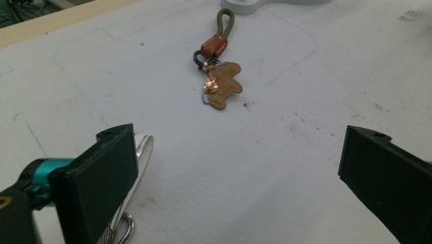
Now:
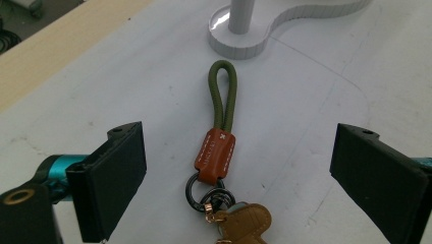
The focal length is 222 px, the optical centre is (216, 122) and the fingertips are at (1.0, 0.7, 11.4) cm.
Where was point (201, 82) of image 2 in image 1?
[212, 20]
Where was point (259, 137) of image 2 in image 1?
[243, 47]
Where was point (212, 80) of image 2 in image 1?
[219, 17]
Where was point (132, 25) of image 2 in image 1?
out of view
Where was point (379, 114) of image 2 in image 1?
[322, 49]
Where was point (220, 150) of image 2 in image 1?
[217, 42]
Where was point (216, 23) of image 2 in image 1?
out of view
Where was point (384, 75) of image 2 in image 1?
[330, 33]
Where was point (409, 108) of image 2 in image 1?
[342, 49]
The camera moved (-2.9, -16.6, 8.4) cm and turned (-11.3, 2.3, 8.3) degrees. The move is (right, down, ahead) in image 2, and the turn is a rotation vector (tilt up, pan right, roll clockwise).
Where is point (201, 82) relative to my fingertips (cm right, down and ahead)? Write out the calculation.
Same point in image 1: (212, 20)
Lens distortion: small
Corrected for the turn = (212, 20) rotated by (11.3, -2.3, -8.3) degrees = (182, -37)
Disparity in y = -37 − 82 = -119 px
Pixels from centre = -37 − 122 = -159 px
Depth = (focal length × move down − pixels from centre × move ahead) / disparity = (222 × (-16.6) − (-159) × 8.4) / (-119) = (-3685.2 − (-1335.6)) / (-119) = -2349.6 / (-119) = 19.7 cm
Right of the camera = (x − centre x) × depth / focal length = (201 − 216) × 19.7 / 222 = -1.3 cm
Down from the camera = (y − centre y) × depth / focal length = (82 − 122) × 19.7 / 222 = -3.5 cm
Offset = (right, down, depth) − fingertips = (-1.3, -3.5, 19.7) − (1.0, 0.7, 11.4) = (-2.3, -4.2, 8.3) cm
Between the fingers? no
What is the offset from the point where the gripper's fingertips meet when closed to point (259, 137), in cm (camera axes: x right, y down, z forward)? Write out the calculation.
Same point in image 1: (243, 47)
Lens distortion: small
Corrected for the turn = (243, 47) rotated by (11.3, -2.3, -8.3) degrees = (221, -8)
Disparity in y = -8 − 137 = -145 px
Pixels from centre = -8 − 122 = -130 px
Depth = (focal length × move down − pixels from centre × move ahead) / disparity = (222 × (-16.6) − (-130) × 8.4) / (-145) = (-3685.2 − (-1092)) / (-145) = -2593.2 / (-145) = 17.9 cm
Right of the camera = (x − centre x) × depth / focal length = (259 − 216) × 17.9 / 222 = 3.5 cm
Down from the camera = (y − centre y) × depth / focal length = (137 − 122) × 17.9 / 222 = 1.2 cm
Offset = (right, down, depth) − fingertips = (3.5, 1.2, 17.9) − (1.0, 0.7, 11.4) = (2.5, 0.5, 6.5) cm
Between the fingers? no
